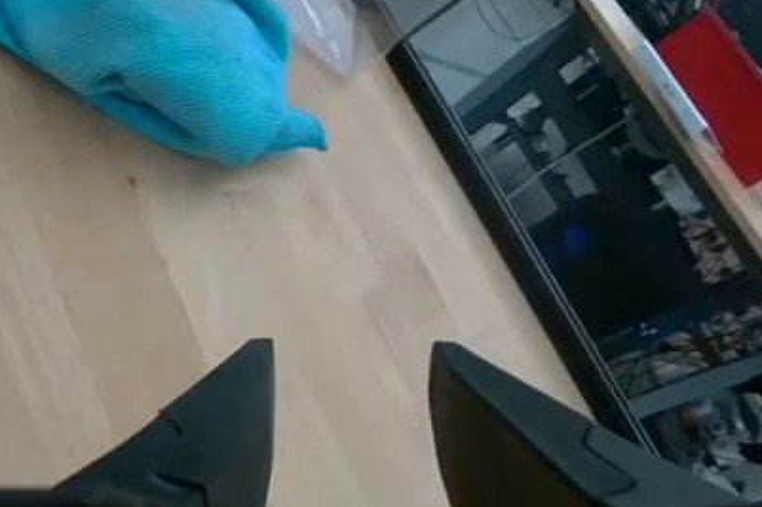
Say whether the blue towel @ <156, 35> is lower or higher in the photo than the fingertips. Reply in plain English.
The blue towel @ <156, 35> is higher in the photo.

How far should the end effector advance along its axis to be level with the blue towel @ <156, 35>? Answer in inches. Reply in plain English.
Looks like 6 inches.

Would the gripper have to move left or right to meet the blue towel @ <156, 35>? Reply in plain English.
It's left for the blue towel @ <156, 35>.

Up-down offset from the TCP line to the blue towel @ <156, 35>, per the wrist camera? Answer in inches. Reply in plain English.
Roughly 2 inches up.

